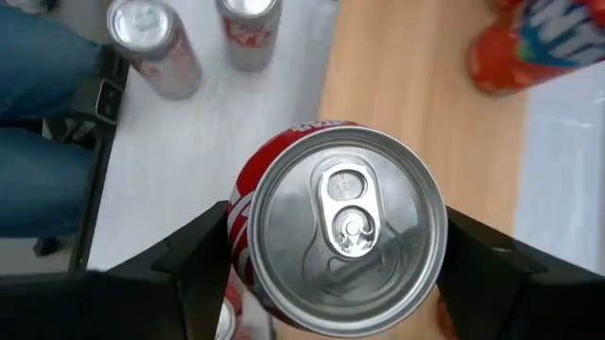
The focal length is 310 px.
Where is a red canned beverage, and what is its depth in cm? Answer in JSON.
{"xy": [249, 15], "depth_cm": 29.2}
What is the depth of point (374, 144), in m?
0.085
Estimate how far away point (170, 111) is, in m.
0.391
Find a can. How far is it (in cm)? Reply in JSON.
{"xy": [337, 220], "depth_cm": 8.2}
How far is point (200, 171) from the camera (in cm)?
39.0
